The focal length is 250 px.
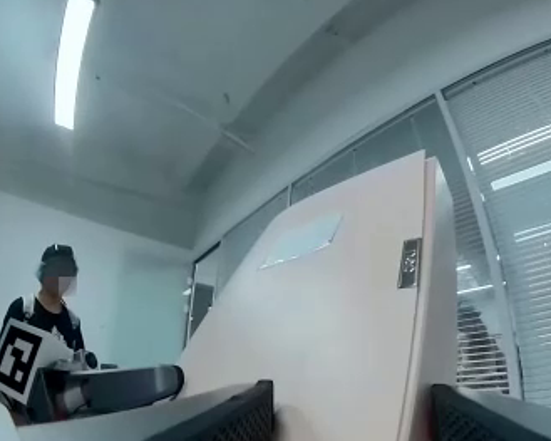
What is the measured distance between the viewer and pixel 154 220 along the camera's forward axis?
3.296m

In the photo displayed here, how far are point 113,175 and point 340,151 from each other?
301.7 cm

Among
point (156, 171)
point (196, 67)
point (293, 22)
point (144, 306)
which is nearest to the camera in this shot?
point (293, 22)

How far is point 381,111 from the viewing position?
1.254m

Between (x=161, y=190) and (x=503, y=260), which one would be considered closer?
(x=503, y=260)

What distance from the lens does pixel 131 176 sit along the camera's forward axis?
332.1 centimetres

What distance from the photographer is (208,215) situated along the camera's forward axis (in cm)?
322.3

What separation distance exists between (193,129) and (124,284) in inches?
73.45

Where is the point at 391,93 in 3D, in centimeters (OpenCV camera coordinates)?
(59.3, -72.3, 123.8)

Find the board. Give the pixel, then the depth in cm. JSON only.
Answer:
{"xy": [342, 369], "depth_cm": 8.9}

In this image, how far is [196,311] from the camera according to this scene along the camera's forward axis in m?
3.016

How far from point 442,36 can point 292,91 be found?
144.6 centimetres

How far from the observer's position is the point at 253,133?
281.1 centimetres

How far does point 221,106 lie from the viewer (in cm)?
245.7

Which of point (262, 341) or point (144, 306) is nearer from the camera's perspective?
point (262, 341)

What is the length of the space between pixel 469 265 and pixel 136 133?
131.31 inches

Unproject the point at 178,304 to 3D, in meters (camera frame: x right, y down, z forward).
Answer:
(-1.203, 0.970, 2.984)

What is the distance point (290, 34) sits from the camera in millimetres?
1767
